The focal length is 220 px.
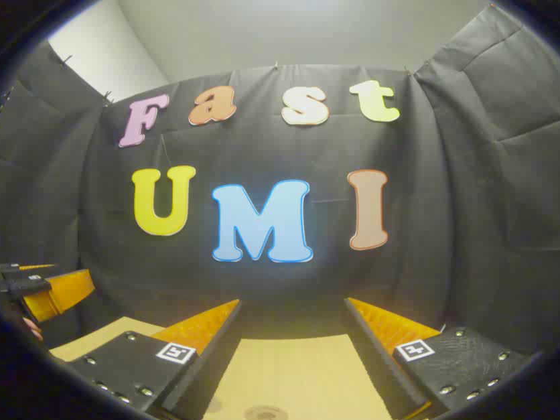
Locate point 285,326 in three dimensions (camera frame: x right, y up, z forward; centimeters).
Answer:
(1.0, -47.5, 67.4)

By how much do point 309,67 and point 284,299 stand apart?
1.166m

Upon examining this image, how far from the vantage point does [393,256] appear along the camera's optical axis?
70.3 cm

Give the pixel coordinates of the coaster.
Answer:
(265, 415)

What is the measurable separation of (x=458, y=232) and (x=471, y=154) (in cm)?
33.1

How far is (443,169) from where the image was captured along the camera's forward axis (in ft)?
2.116

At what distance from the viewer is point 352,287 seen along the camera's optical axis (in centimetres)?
68.7

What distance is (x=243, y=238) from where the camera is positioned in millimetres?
708

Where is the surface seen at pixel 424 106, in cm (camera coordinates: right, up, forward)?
(64.1, 52.6, 70.5)

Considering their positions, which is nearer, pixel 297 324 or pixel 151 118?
pixel 297 324

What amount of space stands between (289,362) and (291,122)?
38.30 inches

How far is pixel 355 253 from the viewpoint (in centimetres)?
70.0

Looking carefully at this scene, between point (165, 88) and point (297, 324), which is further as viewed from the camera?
point (165, 88)

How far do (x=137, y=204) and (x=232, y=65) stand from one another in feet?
6.817

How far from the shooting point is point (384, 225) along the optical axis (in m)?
0.715

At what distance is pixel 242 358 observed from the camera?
54.4cm

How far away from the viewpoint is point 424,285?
2.106ft

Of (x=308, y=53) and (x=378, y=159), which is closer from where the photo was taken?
(x=378, y=159)
